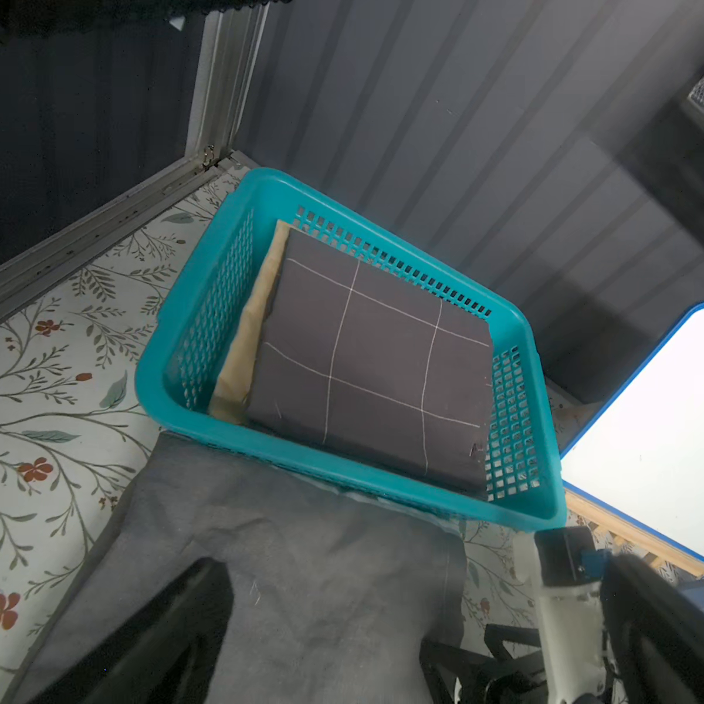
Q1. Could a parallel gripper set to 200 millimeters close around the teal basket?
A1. no

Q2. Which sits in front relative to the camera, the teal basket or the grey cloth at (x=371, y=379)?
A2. the teal basket

